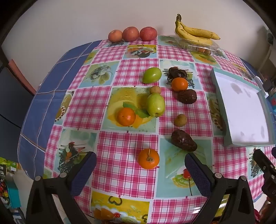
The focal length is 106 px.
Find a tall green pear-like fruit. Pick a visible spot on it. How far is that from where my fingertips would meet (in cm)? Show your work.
Where the fingertips would meet: at (139, 149), depth: about 13.1 cm
Tall green pear-like fruit: at (155, 105), depth: about 19.0 cm
Forward = object depth - fingertip depth = 19.0 - 13.1 = 5.9 cm
Right of the fingertips: about 2.9 cm
Down from the fingertips: about -6.5 cm
Straight-line distance = sqrt(forward^2 + right^2 + down^2) = sqrt(5.9^2 + 2.9^2 + (-6.5)^2) = 9.2 cm
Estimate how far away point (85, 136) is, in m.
0.211
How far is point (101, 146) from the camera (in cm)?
20.1
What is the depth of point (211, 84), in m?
0.243
